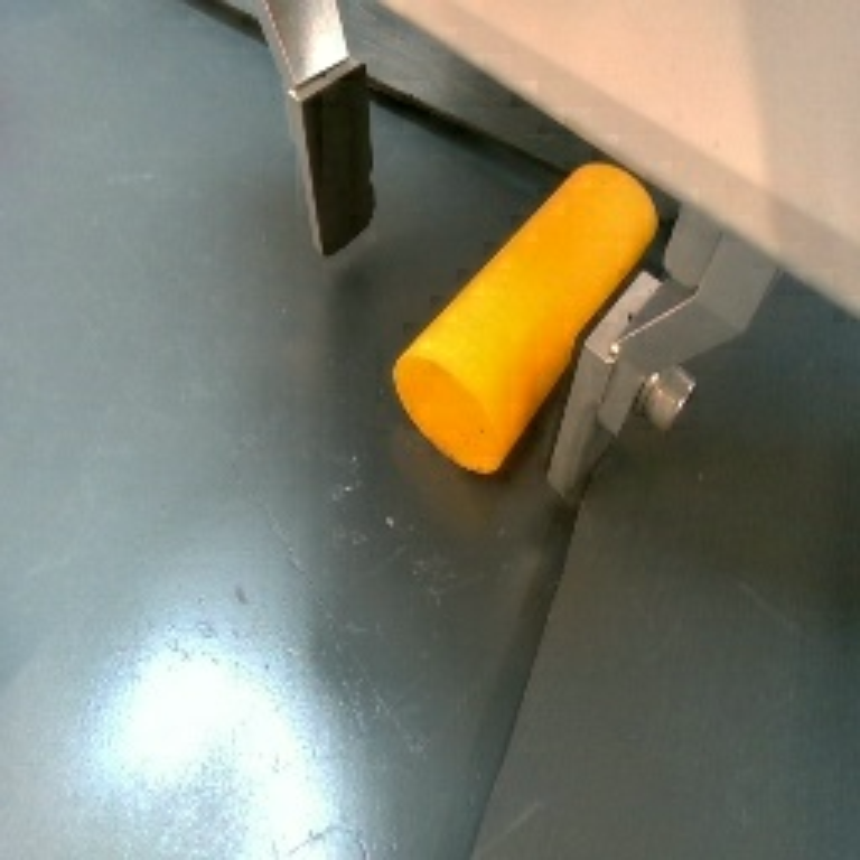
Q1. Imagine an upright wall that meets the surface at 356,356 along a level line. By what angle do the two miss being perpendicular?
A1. Approx. 0 degrees.

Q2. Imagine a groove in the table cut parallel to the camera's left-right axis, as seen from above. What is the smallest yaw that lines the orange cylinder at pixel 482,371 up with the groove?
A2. Approx. 49 degrees.

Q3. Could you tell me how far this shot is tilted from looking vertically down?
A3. Approx. 39 degrees.

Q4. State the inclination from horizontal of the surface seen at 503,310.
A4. Approx. 2 degrees.

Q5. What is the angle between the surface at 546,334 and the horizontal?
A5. Approx. 31 degrees.

